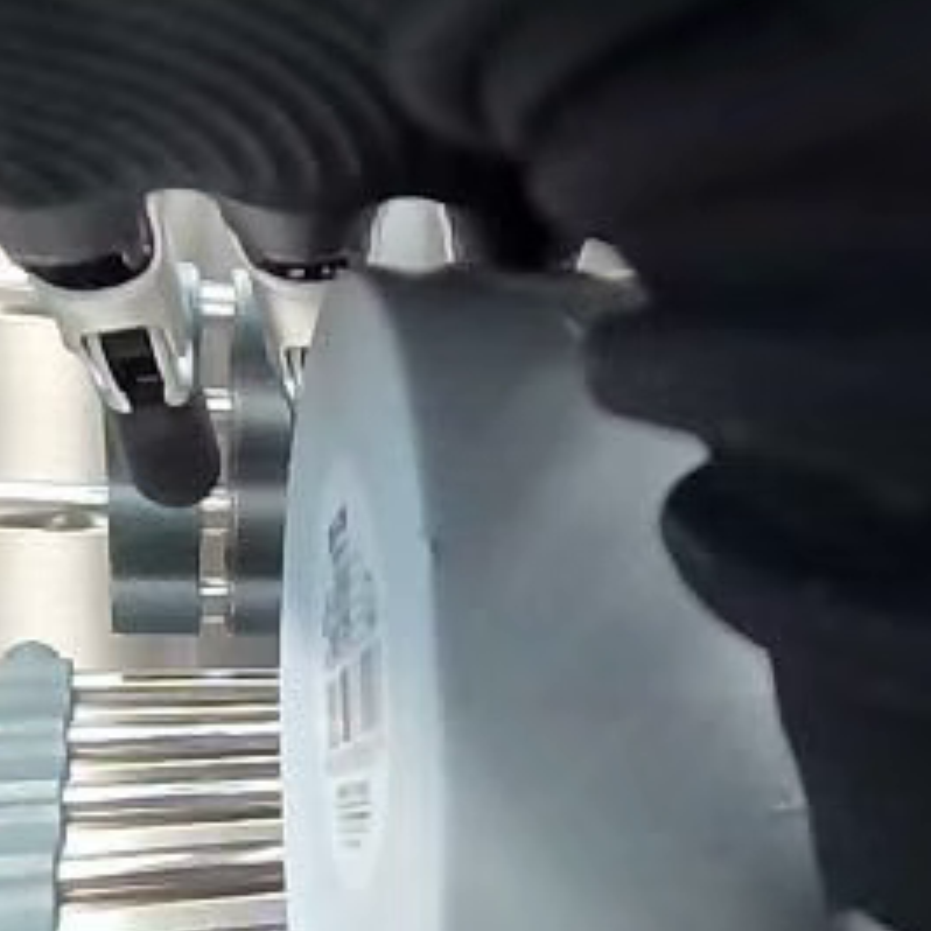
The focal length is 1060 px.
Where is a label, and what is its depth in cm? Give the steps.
Position in the image: (348, 596)
Opposite edges: (350, 491), (359, 883)
Size in pixels = √((359 - 350)² + (883 - 491)²) = 392 px
Real size ≈ 3.4 cm
Distance from the camera = focal length × real size / size in pixels = 1060 × 3.4 / 392 = 9.2 cm
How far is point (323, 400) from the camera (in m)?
0.10
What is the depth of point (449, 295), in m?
0.09
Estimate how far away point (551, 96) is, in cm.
5.8
